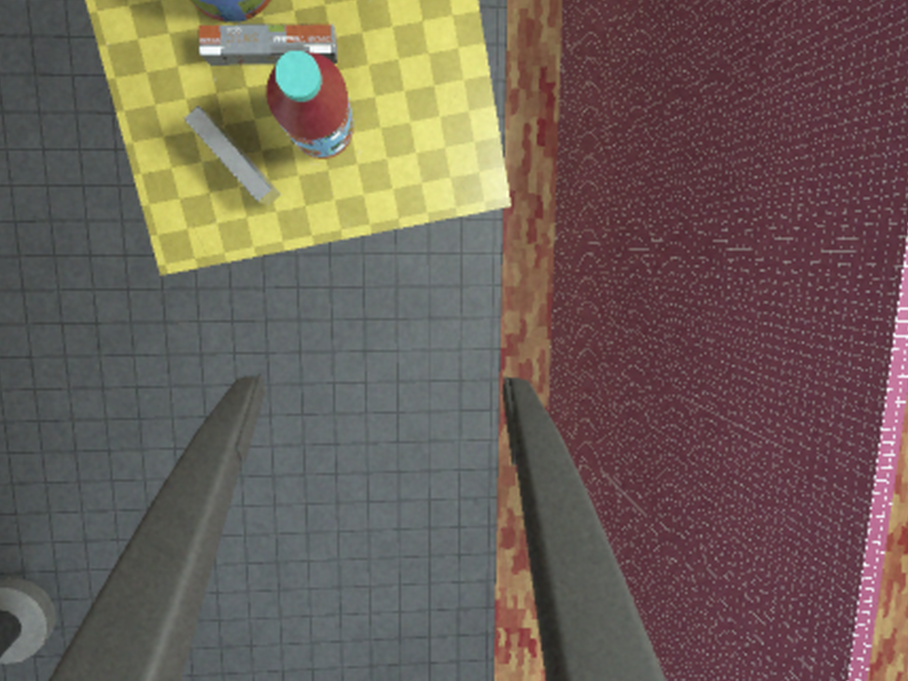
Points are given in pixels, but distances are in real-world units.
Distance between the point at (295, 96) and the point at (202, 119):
0.15 m
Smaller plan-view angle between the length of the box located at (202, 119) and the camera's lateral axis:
50 degrees
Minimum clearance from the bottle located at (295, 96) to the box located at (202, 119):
0.04 m
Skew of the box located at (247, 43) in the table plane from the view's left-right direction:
1 degree
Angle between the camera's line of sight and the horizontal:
78 degrees
